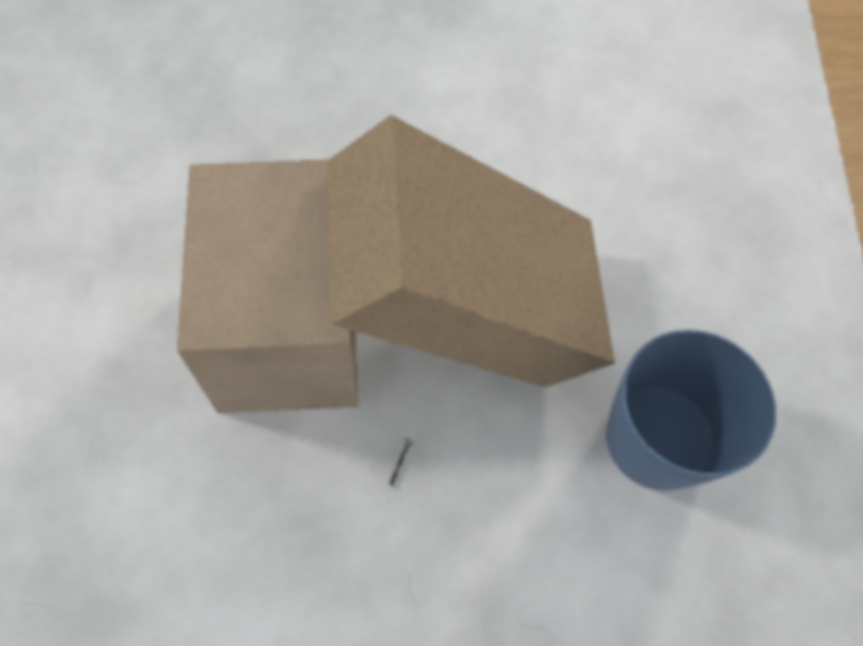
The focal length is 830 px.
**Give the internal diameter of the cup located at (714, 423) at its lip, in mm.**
66

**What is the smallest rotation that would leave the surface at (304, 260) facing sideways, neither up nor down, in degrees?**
90

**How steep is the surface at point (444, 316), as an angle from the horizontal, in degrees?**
90

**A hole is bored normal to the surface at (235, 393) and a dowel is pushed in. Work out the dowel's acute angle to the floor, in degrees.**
0

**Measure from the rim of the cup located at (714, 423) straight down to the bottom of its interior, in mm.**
59

